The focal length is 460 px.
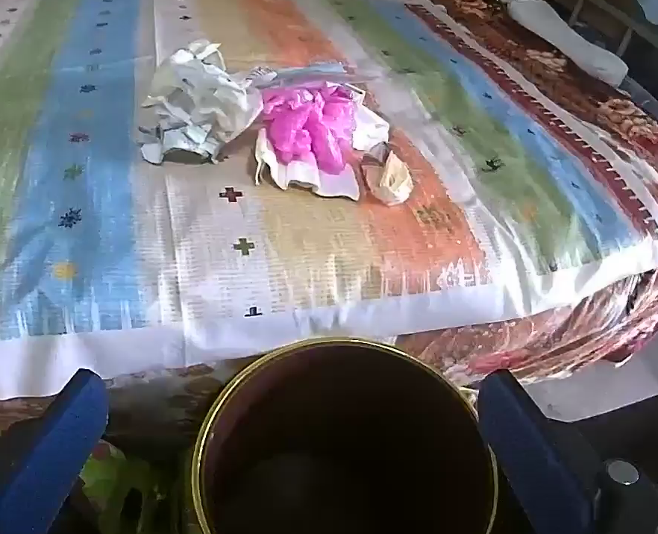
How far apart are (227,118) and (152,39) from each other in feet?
1.110

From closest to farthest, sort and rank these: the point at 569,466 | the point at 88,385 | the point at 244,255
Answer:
1. the point at 569,466
2. the point at 88,385
3. the point at 244,255

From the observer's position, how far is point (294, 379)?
41.5 centimetres

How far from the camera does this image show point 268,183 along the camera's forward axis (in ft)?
1.368

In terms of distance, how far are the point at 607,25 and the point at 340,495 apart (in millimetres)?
1273

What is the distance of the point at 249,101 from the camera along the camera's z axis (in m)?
0.384

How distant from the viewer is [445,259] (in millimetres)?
425

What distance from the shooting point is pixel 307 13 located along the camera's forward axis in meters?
0.794

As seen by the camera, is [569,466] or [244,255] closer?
[569,466]

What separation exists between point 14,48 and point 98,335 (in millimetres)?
533

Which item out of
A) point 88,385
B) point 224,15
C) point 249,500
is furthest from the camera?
point 224,15

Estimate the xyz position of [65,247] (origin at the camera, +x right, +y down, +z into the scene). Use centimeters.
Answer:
(-21.0, -1.4, 32.4)

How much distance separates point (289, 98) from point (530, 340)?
39.0 cm

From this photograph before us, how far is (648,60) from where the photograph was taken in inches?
34.05

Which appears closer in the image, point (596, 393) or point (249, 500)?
point (249, 500)

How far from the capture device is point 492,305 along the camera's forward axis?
1.455ft

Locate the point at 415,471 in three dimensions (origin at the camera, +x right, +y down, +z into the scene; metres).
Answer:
(0.094, 0.218, 0.449)

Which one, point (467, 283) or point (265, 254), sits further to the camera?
point (467, 283)

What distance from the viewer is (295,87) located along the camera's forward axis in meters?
0.410

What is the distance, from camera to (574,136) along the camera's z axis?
2.205 ft

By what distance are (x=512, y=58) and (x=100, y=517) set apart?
1123 millimetres

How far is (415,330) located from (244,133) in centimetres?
26.7

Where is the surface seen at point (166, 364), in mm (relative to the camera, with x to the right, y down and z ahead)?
(-127, 78, 340)
